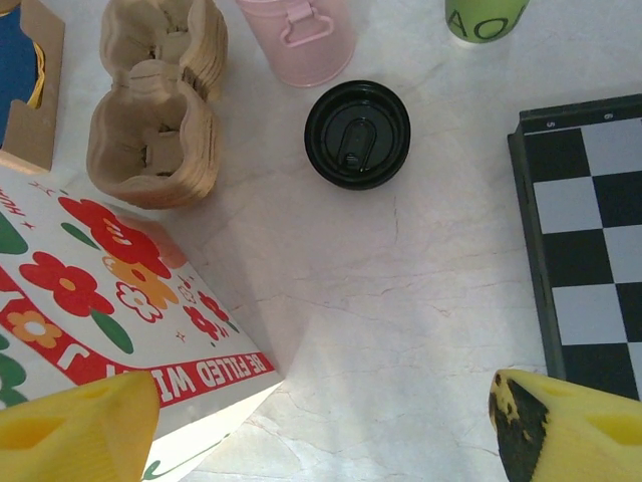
Of the loose black lid at (356, 134) and the checkered board at (592, 230), the one sitting further away is the loose black lid.
Measured from the camera, the bag at (91, 301) is 19 cm away.
Between the spot at (384, 313) and the spot at (145, 436), the nearer to the camera turns out to be the spot at (145, 436).
From the lens, the spot at (99, 244) is about 25 cm away.
